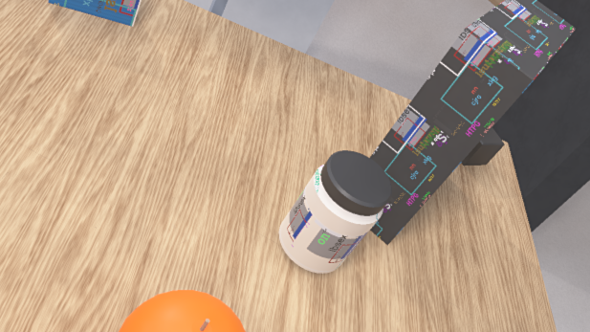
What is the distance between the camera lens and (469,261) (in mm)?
616

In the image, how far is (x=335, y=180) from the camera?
1.517ft

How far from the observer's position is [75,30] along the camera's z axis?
1.967 feet

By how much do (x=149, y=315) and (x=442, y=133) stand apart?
0.900ft

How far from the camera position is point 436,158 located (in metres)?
0.515

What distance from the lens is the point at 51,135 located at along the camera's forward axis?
501 mm

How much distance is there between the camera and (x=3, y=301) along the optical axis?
15.60 inches

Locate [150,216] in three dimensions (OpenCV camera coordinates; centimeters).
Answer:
(-11.4, 4.0, 48.9)

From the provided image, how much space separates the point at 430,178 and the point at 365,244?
3.60 inches

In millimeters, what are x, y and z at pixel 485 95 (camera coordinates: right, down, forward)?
(145, -54, 470)

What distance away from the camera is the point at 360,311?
20.28 inches

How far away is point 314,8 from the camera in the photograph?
66.61 inches

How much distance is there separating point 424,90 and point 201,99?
228 millimetres

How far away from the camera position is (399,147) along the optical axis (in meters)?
0.531

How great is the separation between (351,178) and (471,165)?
311 mm

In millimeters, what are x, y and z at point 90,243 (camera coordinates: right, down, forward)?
(-149, 56, 451)
